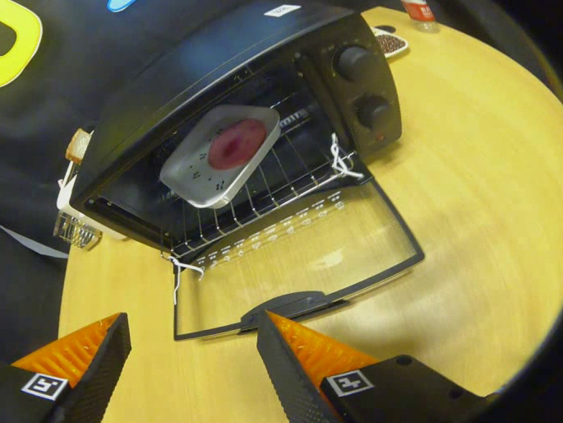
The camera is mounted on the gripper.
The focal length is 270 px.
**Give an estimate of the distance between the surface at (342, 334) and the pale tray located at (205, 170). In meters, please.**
0.267 meters

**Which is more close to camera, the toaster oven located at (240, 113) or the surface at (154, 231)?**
The surface at (154, 231)

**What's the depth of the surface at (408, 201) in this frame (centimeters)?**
27.1 centimeters

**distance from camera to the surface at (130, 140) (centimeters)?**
18.7 centimeters

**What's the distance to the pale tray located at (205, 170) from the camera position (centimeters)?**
31.9 centimeters

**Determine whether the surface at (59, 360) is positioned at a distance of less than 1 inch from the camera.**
No

